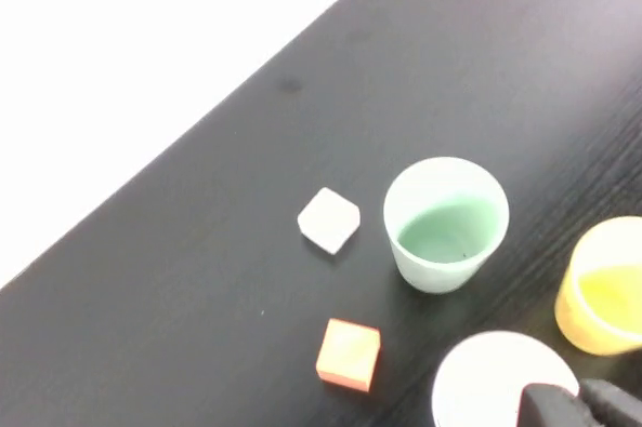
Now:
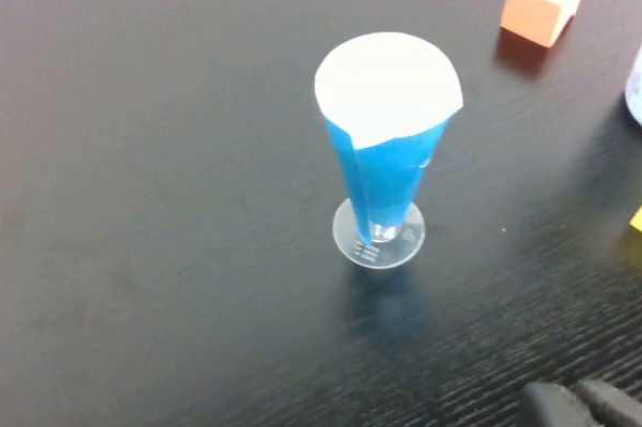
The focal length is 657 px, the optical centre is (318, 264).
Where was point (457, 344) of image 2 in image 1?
out of view
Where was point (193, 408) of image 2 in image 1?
out of view
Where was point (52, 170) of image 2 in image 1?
out of view
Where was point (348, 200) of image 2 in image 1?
out of view
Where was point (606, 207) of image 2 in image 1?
out of view
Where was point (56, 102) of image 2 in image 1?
out of view
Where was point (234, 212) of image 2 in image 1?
out of view
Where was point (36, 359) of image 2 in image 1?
out of view
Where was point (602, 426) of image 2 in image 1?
on the gripper
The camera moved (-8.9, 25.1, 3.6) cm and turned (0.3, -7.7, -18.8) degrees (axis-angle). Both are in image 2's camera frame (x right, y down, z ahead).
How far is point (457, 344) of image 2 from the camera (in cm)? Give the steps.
Match in image 1: out of view, so can't triangulate
Depth ≈ 35.9 cm
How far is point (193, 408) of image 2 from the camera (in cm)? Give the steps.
Match in image 1: out of view, so can't triangulate
Depth ≈ 35.2 cm
